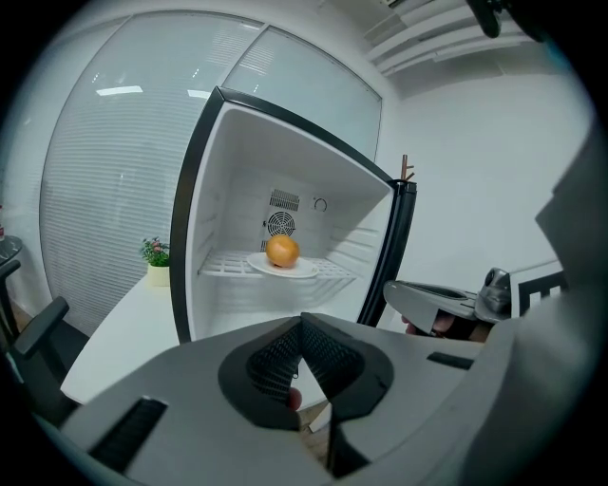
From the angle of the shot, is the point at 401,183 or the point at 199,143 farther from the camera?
the point at 401,183

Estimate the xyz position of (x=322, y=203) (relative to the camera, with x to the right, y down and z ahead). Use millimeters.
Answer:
(63, -133, 460)

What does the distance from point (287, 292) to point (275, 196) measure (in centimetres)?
31.5

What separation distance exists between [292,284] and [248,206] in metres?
0.286

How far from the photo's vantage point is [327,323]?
0.092 meters

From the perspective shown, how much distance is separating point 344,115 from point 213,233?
1032 mm

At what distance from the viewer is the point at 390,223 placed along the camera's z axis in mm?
313

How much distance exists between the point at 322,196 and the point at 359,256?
225 millimetres

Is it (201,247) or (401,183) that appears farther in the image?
(401,183)

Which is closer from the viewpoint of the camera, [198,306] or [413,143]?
[198,306]

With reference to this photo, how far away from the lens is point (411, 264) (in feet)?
2.529

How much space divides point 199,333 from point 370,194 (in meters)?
0.469

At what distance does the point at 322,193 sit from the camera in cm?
44.9

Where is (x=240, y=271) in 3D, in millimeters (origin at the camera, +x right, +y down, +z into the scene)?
(-109, 48, 236)

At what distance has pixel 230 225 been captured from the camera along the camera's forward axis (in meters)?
0.349

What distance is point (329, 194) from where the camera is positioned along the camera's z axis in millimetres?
452

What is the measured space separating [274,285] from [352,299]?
9.57 inches

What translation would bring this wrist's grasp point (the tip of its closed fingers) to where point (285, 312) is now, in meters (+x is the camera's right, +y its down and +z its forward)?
(-0.061, 0.155, 0.294)

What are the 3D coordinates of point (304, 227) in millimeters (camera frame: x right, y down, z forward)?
(4, -52, 451)

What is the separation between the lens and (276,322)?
9.6 centimetres

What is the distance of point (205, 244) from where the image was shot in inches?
8.97

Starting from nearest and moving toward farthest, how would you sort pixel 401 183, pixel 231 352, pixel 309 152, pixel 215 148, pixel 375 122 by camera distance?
pixel 231 352, pixel 215 148, pixel 309 152, pixel 401 183, pixel 375 122

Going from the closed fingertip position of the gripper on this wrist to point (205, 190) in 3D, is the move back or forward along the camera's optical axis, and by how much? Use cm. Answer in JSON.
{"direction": "forward", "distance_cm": 5.1}

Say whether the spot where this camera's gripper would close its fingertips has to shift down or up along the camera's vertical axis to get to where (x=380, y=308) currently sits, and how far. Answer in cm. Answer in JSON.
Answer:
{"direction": "down", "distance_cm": 11.5}

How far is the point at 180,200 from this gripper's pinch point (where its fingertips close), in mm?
182

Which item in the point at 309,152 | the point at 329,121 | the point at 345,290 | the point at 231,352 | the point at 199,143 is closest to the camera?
the point at 231,352

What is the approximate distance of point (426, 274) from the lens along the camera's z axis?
696 millimetres
